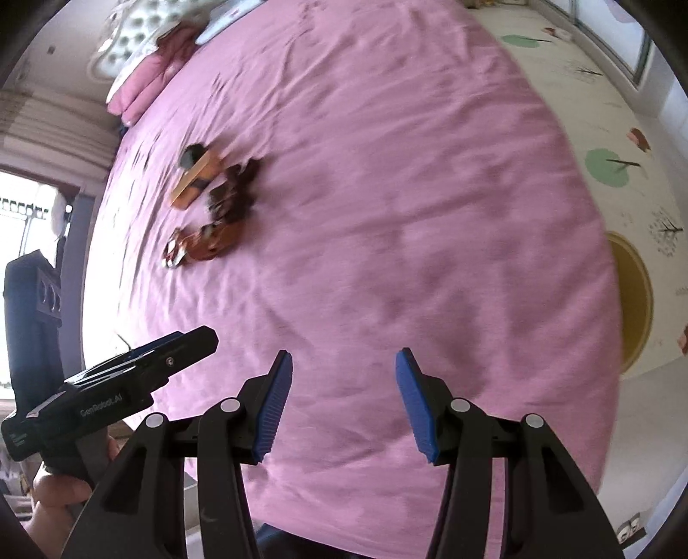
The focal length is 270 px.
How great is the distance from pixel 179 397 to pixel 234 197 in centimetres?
34.3

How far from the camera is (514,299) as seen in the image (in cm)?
18.3

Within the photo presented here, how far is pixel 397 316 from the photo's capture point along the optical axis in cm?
22.3

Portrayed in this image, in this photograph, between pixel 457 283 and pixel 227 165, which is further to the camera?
pixel 227 165

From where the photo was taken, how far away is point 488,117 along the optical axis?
0.20m

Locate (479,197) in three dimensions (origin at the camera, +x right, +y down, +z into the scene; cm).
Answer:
(12.4, -8.3, 20.5)

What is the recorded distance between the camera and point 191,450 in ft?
0.21

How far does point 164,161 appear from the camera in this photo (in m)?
0.53

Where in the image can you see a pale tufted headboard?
[128,38]

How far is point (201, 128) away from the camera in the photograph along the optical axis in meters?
0.46

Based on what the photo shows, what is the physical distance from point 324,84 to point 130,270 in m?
0.63

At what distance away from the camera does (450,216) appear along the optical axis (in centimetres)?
21.5

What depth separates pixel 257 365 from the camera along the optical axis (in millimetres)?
287

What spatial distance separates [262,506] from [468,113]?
1.764 feet

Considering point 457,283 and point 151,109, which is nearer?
point 457,283

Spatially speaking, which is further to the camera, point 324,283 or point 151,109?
point 151,109

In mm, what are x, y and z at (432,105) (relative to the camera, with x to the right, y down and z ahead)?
(101, -205, 231)

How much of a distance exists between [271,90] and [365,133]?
0.25 m
